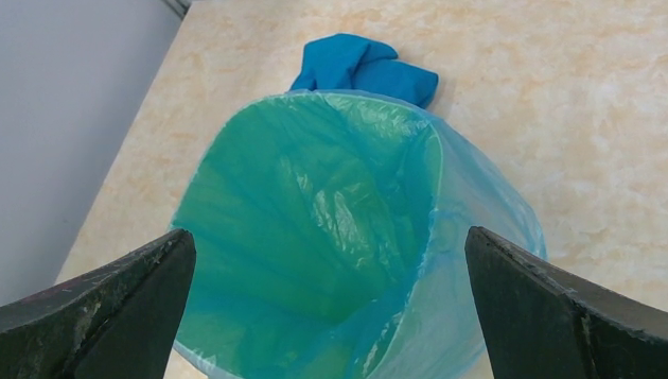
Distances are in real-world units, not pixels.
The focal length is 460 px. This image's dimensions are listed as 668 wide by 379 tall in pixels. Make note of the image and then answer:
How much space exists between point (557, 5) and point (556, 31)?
0.143 ft

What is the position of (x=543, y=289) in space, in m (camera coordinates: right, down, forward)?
(0.044, 0.021, 0.095)

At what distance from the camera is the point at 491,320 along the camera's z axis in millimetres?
126

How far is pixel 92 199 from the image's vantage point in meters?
0.918

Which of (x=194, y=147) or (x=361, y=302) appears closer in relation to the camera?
(x=361, y=302)

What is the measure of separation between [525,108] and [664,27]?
0.607 feet

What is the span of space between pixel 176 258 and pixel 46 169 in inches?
33.55

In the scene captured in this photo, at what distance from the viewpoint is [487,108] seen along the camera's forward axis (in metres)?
0.587

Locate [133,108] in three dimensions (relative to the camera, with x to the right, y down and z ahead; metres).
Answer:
(-0.425, -0.171, 0.969)

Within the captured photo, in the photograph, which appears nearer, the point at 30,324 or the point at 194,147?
the point at 30,324

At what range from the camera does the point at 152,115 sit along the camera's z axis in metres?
0.888

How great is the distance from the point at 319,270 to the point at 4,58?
0.663 metres

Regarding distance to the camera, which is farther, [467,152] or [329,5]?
[329,5]

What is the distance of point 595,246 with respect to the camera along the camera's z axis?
47.2 cm

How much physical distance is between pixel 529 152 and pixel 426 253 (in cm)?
34.3

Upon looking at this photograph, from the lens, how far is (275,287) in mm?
436

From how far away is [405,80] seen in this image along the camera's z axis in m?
0.586

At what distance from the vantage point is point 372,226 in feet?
1.559

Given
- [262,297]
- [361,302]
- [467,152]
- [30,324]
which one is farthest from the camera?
[361,302]

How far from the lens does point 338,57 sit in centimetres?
61.5

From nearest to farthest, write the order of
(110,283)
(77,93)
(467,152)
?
(110,283) → (467,152) → (77,93)

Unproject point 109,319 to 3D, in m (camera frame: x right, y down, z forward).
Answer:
(-0.045, 0.026, 0.094)

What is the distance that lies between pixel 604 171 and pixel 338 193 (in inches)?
11.63
